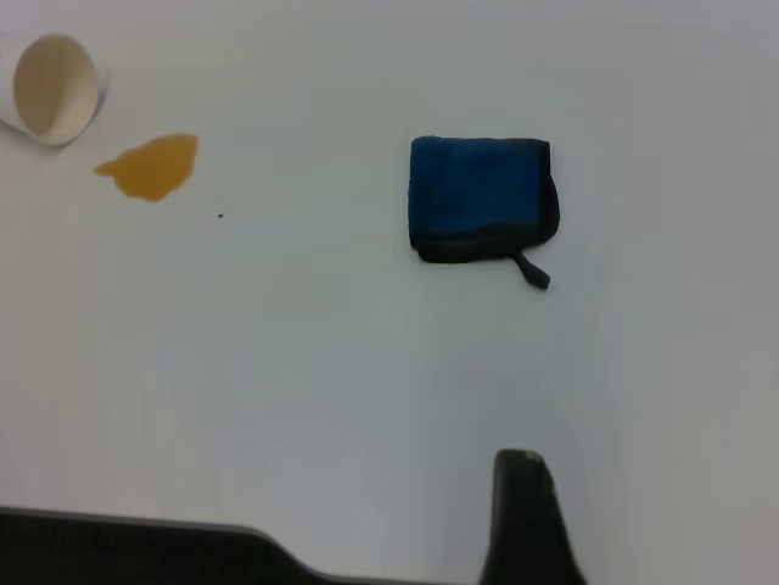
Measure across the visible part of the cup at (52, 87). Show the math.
Real span ≈ 8.9 cm
Opposite edges: (52, 34), (52, 145)
Span in pixels = 145 - 34 = 111 px
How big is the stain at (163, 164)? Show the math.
Real span ≈ 7.2 cm
Opposite edges: (118, 187), (196, 148)
Span in pixels = √((196 - 118)² + (187 - 148)²) = 87 px
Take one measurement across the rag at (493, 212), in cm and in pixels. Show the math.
Real span ≈ 11.8 cm
Opposite edges: (407, 211), (558, 214)
Span in pixels = √((558 - 407)² + (214 - 211)²) = 151 px
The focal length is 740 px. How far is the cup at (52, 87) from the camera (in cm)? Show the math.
Depth = focal length × real span / span in pixels = 740 × 8.9 / 111 = 59.3 cm
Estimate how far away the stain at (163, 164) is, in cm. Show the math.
Depth = focal length × real span / span in pixels = 740 × 7.2 / 87 = 61.2 cm
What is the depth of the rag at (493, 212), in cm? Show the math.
Depth = focal length × real span / span in pixels = 740 × 11.8 / 151 = 57.8 cm
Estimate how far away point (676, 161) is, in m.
0.614
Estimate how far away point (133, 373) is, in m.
0.524
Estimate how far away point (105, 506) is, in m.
0.477
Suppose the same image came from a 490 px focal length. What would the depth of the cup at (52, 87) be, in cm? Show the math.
Depth = focal length × real span / span in pixels = 490 × 8.9 / 111 = 39.3 cm
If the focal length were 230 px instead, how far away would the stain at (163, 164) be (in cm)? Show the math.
Depth = focal length × real span / span in pixels = 230 × 7.2 / 87 = 19.0 cm
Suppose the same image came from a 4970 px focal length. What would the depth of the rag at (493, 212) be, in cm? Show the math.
Depth = focal length × real span / span in pixels = 4970 × 11.8 / 151 = 388.4 cm
